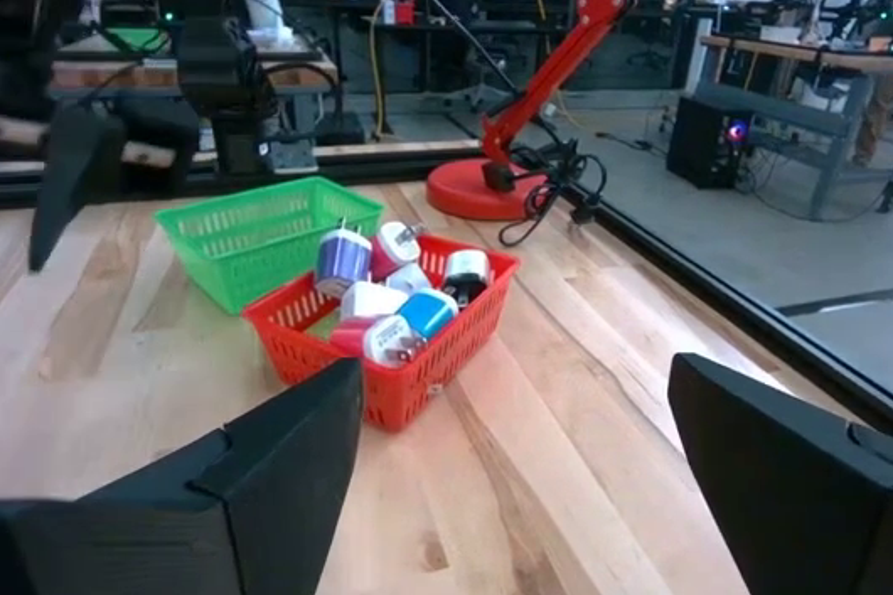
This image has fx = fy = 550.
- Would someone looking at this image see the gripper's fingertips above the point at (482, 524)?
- Yes.
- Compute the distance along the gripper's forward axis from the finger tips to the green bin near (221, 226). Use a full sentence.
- Moving straight along its axis, the tool tip reaches the level of the green bin near (221, 226) after 36.4 centimetres.
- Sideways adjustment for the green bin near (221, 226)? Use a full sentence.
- I need to move sideways to line up with the green bin near (221, 226), and the move is 23.4 centimetres left.
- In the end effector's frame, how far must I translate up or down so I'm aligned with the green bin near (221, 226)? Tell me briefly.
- Move the gripper 5.4 centimetres down.
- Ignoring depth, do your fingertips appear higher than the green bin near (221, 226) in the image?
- No.
